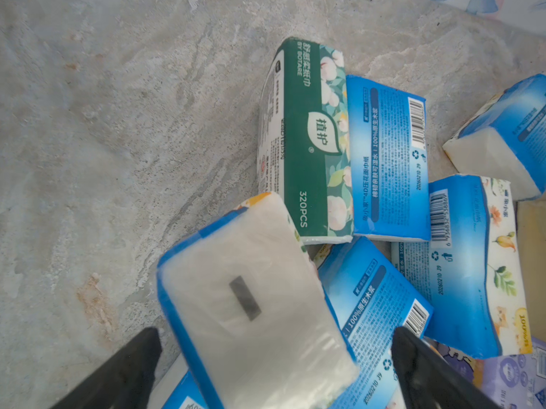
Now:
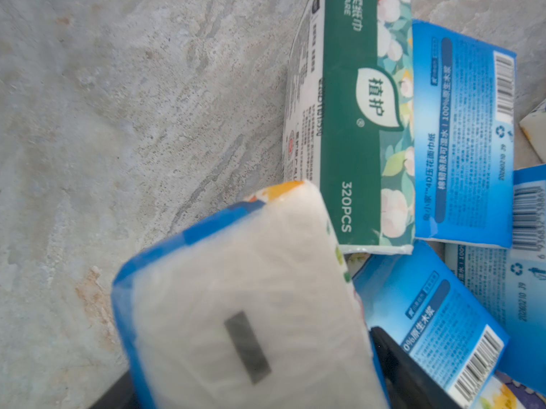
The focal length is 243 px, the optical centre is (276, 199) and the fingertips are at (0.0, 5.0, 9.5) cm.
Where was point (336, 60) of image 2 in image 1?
[293, 106]
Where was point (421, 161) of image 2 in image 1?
[359, 176]
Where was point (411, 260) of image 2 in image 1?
[356, 252]
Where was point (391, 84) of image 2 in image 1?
[332, 123]
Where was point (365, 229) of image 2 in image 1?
[317, 224]
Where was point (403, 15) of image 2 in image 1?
[338, 75]
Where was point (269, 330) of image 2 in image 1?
[258, 286]
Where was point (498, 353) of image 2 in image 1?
[425, 320]
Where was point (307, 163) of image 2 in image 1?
[274, 179]
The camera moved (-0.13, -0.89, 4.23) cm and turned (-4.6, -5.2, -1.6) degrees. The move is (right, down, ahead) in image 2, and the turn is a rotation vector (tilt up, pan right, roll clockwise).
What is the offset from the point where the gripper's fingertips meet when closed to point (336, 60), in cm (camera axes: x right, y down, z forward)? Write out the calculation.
Match in image 1: (293, 106)
Lens distortion: small
With the camera's turn undone = (293, 106) rotated by (4.6, 5.2, 1.6) degrees = (319, 83)
Shift in y = 83 - 60 = 23 px
Pixels from centre = 83 - 199 = -116 px
Depth = (focal length * move down - pixels from centre * move ahead) / shift = (243 * (-0.89) - (-116) * 4.23) / 23 = (-216.27 - (-490.68)) / 23 = 274.41 / 23 = 11.9 cm
Right of the camera ≈ 3.0 cm
Down from the camera ≈ -6.4 cm
Offset = (right, down, depth) - fingertips = (3.0, -6.4, 11.9) - (0.0, 5.0, 9.5) = (3.0, -11.4, 2.4) cm
Between the fingers? no
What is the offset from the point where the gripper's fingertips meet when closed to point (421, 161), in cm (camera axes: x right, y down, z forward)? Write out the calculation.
Match in image 1: (359, 176)
Lens distortion: small
With the camera's turn undone = (359, 176) rotated by (4.6, 5.2, 1.6) degrees = (386, 158)
Shift in x = 386 - 421 = -35 px
Pixels from centre = 386 - 276 = 110 px
Depth = (focal length * move right - pixels from centre * move ahead) / shift = (243 * (-0.13) - 110 * 4.23) / (-35) = (-31.59 - 465.3) / (-35) = -496.89 / (-35) = 14.2 cm
Right of the camera = (x - centre x) * depth / focal length = (421 - 276) * 14.2 / 243 = 8.5 cm
Down from the camera = (y - centre y) * depth / focal length = (161 - 199) * 14.2 / 243 = -2.2 cm
Offset = (right, down, depth) - fingertips = (8.5, -2.2, 14.2) - (0.0, 5.0, 9.5) = (8.5, -7.2, 4.7) cm
Between the fingers? no
